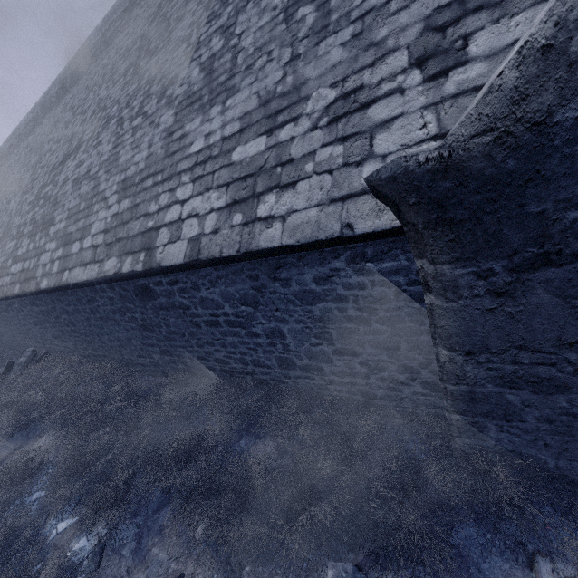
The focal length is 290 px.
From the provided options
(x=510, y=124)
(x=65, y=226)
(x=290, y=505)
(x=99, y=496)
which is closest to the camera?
(x=510, y=124)

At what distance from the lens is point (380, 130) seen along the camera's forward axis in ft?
8.25

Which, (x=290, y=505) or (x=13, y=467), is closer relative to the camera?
(x=290, y=505)

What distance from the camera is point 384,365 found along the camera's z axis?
11.2 ft

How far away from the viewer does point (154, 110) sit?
5302mm

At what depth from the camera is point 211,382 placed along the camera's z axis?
5.83m

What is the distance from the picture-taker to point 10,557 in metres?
3.98

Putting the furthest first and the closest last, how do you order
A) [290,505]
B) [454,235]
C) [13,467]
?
[13,467] > [290,505] > [454,235]

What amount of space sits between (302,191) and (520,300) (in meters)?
1.98

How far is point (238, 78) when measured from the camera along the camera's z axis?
396 centimetres

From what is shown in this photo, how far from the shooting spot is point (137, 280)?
4.92 m

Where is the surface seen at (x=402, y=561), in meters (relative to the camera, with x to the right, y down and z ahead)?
(1.02, 2.44, 2.59)

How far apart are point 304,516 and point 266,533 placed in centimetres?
60

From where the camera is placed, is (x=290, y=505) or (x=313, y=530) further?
(x=290, y=505)

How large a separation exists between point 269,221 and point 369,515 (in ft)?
10.3

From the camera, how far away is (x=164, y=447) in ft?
15.6

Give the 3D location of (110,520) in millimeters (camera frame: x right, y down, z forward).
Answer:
(-2527, 3288, 4118)

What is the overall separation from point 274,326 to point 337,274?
134 cm

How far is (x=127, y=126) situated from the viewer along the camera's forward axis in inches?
232

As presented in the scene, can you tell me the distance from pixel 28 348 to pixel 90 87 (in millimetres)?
10056

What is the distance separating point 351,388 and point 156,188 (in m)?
4.21

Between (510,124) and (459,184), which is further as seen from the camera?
(459,184)

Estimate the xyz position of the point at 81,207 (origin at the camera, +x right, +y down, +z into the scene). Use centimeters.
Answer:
(-452, -179, 633)
